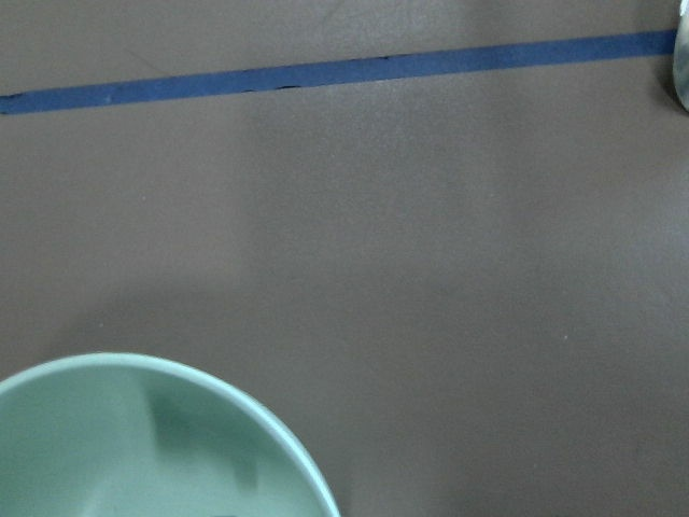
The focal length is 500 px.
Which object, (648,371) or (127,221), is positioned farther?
(127,221)

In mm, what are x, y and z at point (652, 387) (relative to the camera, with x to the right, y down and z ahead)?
(108, 46, 174)

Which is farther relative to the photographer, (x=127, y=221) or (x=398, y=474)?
(x=127, y=221)

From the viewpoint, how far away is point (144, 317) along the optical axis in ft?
0.64

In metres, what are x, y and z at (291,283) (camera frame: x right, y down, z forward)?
(-0.021, 0.010, 0.192)

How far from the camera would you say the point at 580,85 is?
19.3 centimetres

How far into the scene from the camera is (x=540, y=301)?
0.598ft

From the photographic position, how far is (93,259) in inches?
7.90

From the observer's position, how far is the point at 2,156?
0.694ft

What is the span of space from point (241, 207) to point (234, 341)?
0.05 meters

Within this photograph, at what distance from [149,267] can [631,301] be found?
182 millimetres

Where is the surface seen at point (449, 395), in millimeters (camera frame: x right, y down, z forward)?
(37, 50, 180)

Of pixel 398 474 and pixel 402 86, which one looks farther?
pixel 402 86

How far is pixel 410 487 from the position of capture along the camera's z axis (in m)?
0.18

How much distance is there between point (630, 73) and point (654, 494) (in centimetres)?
15.4

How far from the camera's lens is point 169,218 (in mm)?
200

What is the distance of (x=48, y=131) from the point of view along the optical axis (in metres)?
0.21

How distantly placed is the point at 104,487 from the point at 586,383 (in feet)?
0.58

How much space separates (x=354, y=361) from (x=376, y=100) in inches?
4.05

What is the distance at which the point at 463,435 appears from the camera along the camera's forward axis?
178 mm

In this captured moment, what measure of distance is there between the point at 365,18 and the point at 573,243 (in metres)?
0.12
